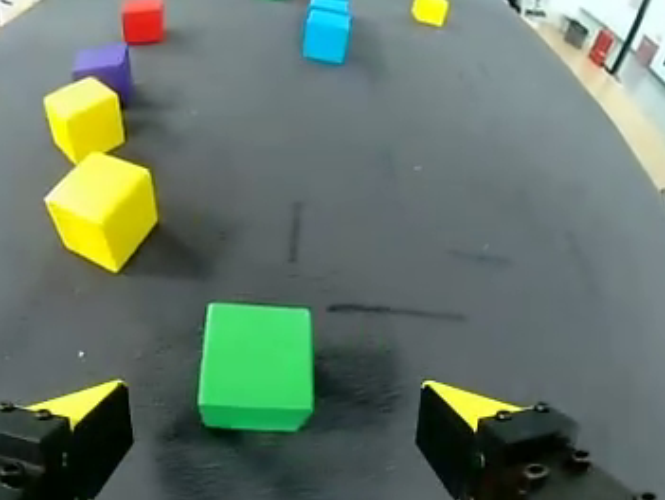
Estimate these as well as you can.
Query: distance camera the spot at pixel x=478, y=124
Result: 0.263 m
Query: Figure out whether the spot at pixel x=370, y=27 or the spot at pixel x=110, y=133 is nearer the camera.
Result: the spot at pixel x=110, y=133
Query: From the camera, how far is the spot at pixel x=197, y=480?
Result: 0.105 m
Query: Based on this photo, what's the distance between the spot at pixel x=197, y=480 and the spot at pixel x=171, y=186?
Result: 0.127 m
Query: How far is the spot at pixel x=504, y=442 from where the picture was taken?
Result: 0.067 m
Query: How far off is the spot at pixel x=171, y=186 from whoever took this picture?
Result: 0.173 m
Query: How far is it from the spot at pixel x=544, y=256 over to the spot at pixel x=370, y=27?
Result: 0.269 m
